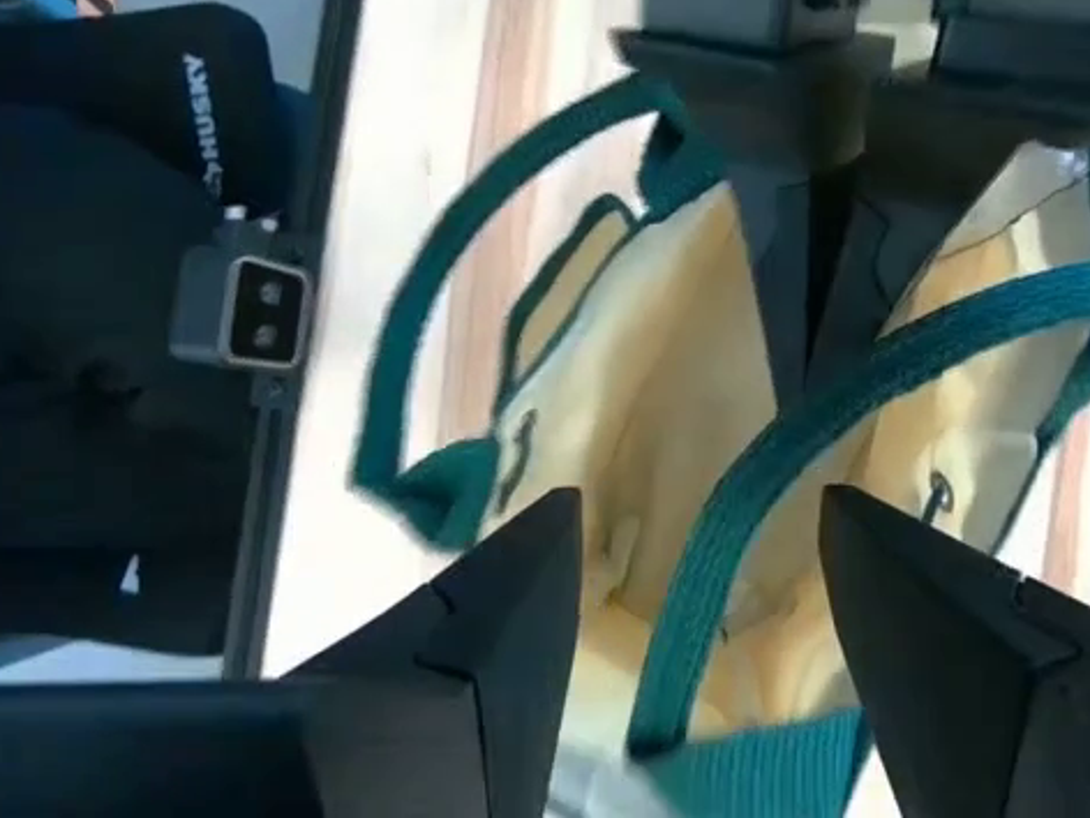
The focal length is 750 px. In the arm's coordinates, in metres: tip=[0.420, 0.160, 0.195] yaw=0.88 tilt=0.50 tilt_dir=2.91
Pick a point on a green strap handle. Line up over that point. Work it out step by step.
Green strap handle: at (837, 426)
Going straight down, the gripper lands at: (733, 515)
Gap right in the picture ≈ 0.016 m
Gap up in the picture ≈ 0.015 m
Picture right, in the arm's axes = (cos(yaw), sin(yaw)) = (cos(0.88), sin(0.88)) = (0.637, 0.771)
Picture up, in the arm's axes = (-sin(yaw), cos(yaw)) = (-0.771, 0.637)
Move = gap right · picture right + gap up · picture up = 0.016 · (0.637, 0.771) + 0.015 · (-0.771, 0.637) = (-0.001, 0.022) m
New position = tip + move = (0.420, 0.160) + (-0.001, 0.022) = (0.419, 0.182) m
Length of the move = √((-0.001)² + 0.022²) = 0.022 m
Lined up before moving (within 0.02 m)? 0.022 ≥ 0.02, so no
